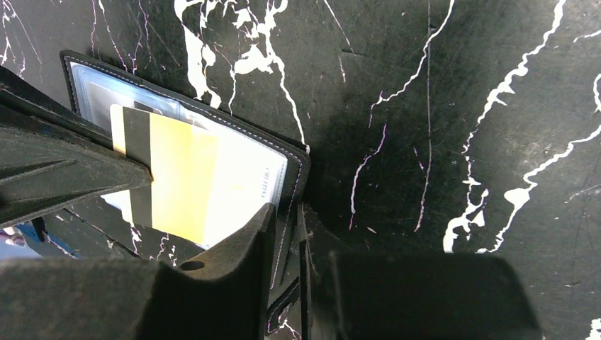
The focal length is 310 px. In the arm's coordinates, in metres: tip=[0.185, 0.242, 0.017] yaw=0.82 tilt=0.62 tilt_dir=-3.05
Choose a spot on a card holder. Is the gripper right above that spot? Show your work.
Card holder: at (171, 104)
Spot straight below the gripper: (287, 207)
Gap right in the picture ≈ -0.062 m
Gap up in the picture ≈ 0.045 m
Picture right, in the arm's axes = (cos(yaw), sin(yaw)) = (cos(0.82), sin(0.82)) = (0.682, 0.731)
Picture up, in the arm's axes = (-sin(yaw), cos(yaw)) = (-0.731, 0.682)
Move = gap right × picture right + gap up × picture up = -0.062 × (0.682, 0.731) + 0.045 × (-0.731, 0.682) = (-0.075, -0.015) m
Goal = tip + move = (0.185, 0.242) + (-0.075, -0.015) = (0.110, 0.227) m
Distance to move = √((-0.075)² + (-0.015)²) = 0.076 m
Lined up (within 0.02 m)? 0.076 ≥ 0.02, so no
